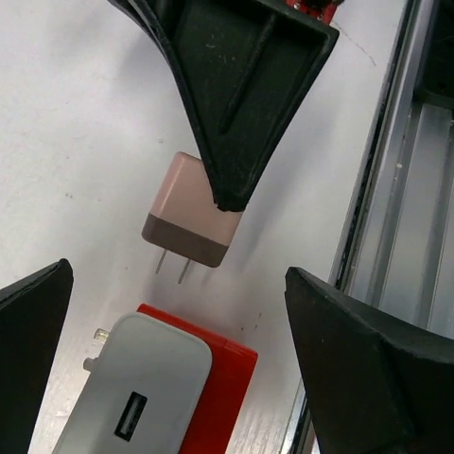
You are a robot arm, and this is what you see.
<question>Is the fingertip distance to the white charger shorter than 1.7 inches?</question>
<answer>no</answer>
